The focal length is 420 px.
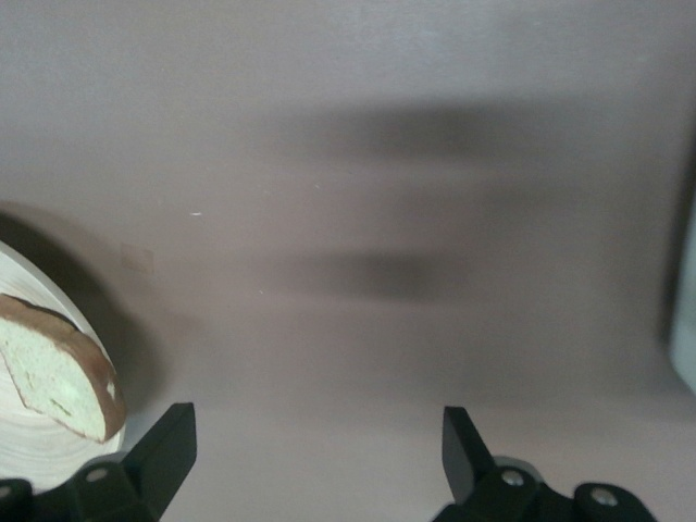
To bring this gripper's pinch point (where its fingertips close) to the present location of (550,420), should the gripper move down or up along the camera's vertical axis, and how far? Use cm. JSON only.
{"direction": "down", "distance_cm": 6.5}

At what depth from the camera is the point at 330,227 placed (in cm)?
30.1

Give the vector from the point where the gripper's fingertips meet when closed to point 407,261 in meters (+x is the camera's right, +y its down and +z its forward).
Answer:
(0.051, -0.061, 0.137)

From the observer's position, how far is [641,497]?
345mm

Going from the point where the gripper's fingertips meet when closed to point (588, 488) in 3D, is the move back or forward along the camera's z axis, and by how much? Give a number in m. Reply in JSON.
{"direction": "back", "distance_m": 0.064}

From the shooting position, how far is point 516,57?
0.24 m

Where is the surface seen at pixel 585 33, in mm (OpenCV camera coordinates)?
(128, -125, 227)

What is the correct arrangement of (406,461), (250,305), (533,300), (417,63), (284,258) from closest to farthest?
(417,63)
(533,300)
(284,258)
(250,305)
(406,461)

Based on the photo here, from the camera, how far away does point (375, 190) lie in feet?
0.93

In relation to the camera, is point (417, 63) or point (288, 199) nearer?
point (417, 63)

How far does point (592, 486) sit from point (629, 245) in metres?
0.21

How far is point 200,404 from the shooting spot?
0.40m

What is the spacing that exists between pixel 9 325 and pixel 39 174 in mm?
127

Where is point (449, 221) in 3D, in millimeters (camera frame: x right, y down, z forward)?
(66, -28, 283)

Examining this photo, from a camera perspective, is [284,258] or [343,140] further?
[284,258]

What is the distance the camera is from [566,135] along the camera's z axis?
24.9cm

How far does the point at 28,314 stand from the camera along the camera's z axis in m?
0.34

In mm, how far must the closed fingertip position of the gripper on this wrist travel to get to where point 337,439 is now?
242

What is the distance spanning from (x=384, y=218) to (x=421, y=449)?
214 mm

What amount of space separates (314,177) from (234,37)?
10.0 cm

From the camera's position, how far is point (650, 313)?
0.28 meters

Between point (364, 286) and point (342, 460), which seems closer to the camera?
point (364, 286)

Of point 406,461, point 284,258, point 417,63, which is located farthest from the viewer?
point 406,461

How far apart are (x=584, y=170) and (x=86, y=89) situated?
0.34 m

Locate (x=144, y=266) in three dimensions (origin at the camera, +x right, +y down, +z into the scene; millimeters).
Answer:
(-171, 3, 347)

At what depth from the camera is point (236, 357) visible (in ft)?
1.20

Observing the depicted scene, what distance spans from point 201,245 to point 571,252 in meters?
0.27
